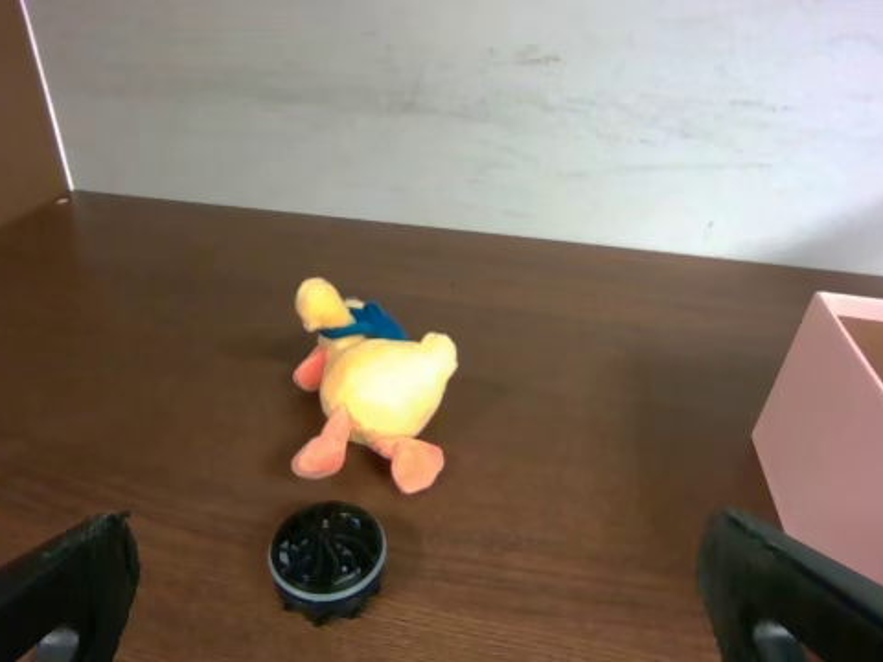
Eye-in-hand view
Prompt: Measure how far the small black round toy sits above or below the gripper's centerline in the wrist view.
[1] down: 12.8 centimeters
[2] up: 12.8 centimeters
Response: 1

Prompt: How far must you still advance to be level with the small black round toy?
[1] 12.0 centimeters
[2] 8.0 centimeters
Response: 1

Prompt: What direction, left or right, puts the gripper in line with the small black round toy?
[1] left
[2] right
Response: 1

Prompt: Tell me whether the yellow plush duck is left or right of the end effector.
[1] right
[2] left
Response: 2

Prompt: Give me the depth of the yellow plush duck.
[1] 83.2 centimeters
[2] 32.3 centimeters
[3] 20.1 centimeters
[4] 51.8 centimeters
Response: 2

